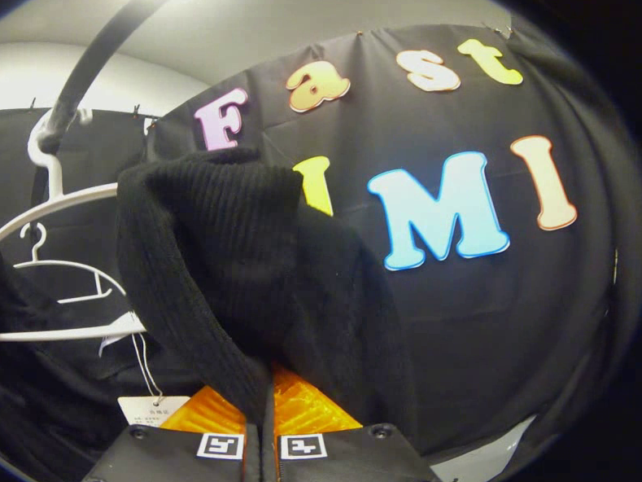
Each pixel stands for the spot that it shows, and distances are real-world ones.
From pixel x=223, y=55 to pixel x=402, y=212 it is 232.7 centimetres.
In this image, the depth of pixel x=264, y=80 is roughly 86.2 centimetres.
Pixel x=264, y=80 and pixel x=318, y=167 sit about 55.0 centimetres from each other.
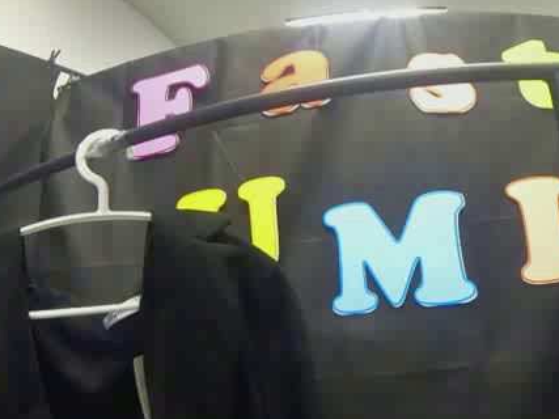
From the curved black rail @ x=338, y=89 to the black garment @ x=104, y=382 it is 38.7 centimetres.
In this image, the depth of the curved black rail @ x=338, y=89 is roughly 33.1 centimetres.
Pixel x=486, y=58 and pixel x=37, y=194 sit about 143.6 centimetres from each other.
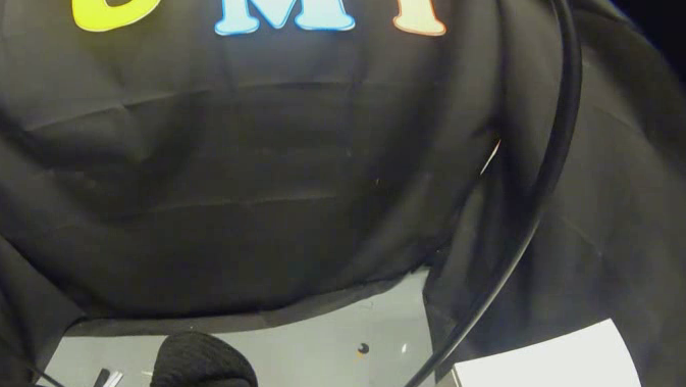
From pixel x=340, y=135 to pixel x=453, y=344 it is 66.0 centimetres.
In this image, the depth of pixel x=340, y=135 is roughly 86.8 centimetres.
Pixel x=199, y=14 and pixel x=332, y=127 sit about 46.8 centimetres from each other.
